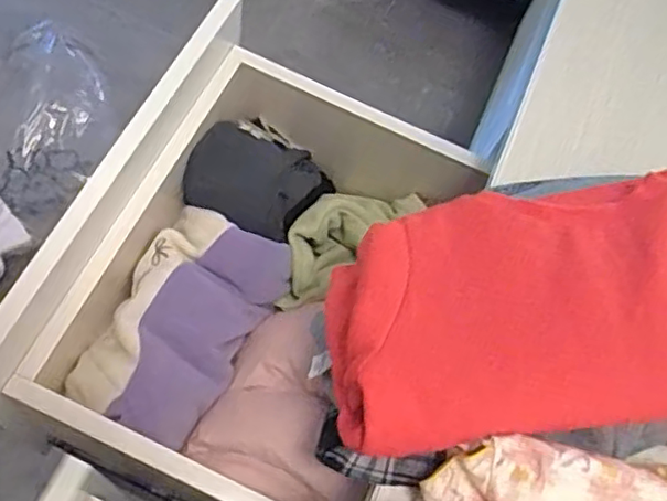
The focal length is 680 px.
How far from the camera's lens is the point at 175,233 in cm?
73.5

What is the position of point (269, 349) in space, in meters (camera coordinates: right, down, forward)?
(-0.066, 0.102, 0.706)

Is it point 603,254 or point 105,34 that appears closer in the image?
point 603,254

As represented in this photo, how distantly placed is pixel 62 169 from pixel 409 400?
75.5 cm

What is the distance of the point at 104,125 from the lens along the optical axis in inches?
40.21

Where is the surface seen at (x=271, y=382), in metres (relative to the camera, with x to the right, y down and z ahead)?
(-0.062, 0.132, 0.683)

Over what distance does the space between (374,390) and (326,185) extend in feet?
1.351

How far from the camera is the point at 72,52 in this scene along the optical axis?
1.020 metres

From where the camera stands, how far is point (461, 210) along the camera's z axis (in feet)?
1.807

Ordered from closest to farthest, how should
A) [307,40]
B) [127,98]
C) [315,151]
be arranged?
[315,151] < [127,98] < [307,40]

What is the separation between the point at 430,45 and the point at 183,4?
0.455 m

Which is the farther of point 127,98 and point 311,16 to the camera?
point 311,16

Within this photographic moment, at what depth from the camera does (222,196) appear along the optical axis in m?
0.752

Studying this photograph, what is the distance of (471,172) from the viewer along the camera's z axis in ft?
2.542

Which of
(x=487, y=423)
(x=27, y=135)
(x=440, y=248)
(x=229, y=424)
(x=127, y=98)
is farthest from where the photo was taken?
(x=127, y=98)

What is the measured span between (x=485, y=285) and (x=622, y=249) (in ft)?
0.339

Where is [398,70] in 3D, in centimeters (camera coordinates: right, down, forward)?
(12.2, -33.8, 128.5)

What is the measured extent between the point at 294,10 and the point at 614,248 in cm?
96.3

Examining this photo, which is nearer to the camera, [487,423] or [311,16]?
[487,423]

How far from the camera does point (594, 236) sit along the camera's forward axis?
51.3 centimetres

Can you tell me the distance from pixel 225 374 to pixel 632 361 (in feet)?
1.249

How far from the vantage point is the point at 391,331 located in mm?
493

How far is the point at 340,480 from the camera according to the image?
0.606 metres
